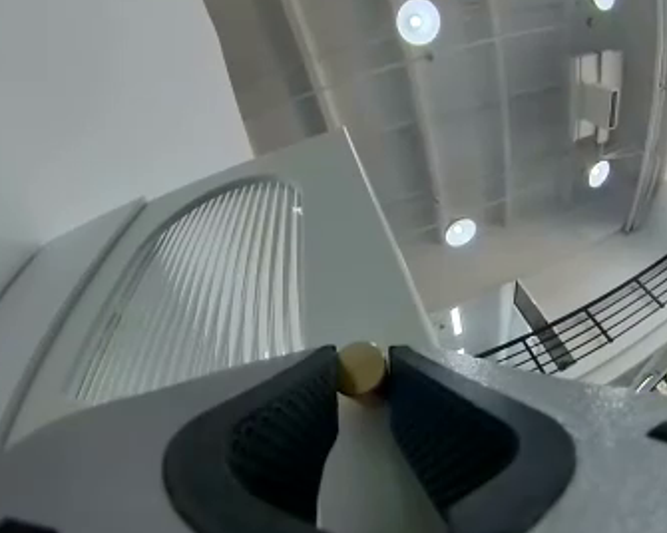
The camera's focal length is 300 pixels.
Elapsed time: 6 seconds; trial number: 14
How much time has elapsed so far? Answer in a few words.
6 seconds

Determine the additional camera distance of the point at [562, 207] over the point at [102, 72]. Roughly is fine.
4.8 m

Guess how far the small brass knob at [357, 370] is from the lens. Roughly is fine.
0.1 m

Which object lies further away from the lens, the point at [580, 207] or the point at [574, 112]?
the point at [580, 207]

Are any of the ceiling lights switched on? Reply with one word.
Yes

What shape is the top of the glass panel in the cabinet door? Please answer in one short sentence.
The top of the glass panel is curved like an arch.

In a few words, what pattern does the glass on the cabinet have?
Parallel ribbed lines

Guess how far the point at [321, 86] is from the lens. Roughly is fine.
4.0 m

